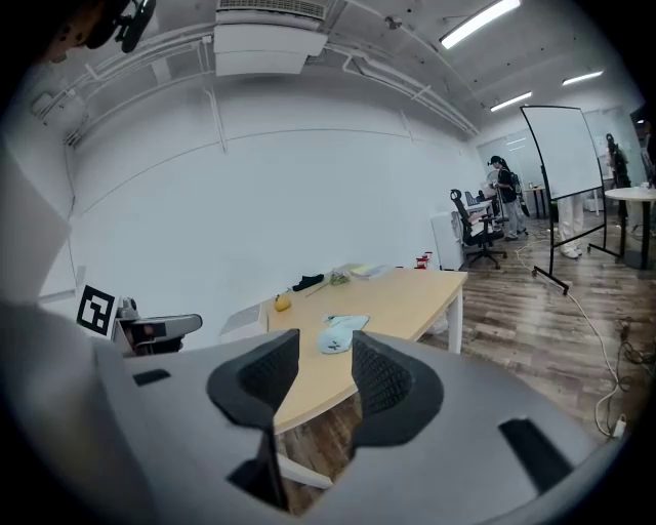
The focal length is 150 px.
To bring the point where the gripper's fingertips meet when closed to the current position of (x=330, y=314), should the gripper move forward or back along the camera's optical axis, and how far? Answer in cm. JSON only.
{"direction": "forward", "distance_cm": 53.1}

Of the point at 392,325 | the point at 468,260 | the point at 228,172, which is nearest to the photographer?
the point at 392,325

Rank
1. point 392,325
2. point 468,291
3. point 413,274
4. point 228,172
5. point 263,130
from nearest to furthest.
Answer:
point 392,325 → point 413,274 → point 228,172 → point 263,130 → point 468,291

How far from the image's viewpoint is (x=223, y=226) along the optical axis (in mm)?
1015

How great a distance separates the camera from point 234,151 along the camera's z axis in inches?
40.39

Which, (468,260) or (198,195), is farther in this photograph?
(468,260)

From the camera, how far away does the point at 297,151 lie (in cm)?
124.4

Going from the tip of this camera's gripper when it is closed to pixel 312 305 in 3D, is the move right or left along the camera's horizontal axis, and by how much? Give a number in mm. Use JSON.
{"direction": "left", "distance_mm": 76}

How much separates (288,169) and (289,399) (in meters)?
1.46

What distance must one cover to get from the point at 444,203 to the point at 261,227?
280.4cm

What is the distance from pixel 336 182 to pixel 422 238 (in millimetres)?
1397

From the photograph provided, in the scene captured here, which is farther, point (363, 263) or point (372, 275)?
point (363, 263)

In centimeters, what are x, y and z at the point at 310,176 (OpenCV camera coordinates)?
(-15.9, -72.7, 129.2)

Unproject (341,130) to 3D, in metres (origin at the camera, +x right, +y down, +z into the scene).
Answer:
(0.157, -1.418, 1.436)

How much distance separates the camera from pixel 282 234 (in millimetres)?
1196

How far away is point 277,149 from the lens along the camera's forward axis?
1.17 metres

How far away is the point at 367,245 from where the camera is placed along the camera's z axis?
1.53m

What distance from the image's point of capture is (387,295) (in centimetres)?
61.9

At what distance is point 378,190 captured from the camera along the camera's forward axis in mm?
1607

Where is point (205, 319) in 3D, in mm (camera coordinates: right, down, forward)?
(-928, 469, 948)

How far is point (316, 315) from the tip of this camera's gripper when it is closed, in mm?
606

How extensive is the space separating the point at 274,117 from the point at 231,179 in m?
0.80

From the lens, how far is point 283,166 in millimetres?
1194

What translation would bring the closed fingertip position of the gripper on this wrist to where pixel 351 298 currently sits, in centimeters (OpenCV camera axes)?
(11.8, 14.3, 60.9)

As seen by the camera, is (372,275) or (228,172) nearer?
(372,275)

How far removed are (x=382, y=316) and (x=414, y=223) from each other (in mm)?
1772

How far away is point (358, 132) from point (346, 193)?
2.869ft
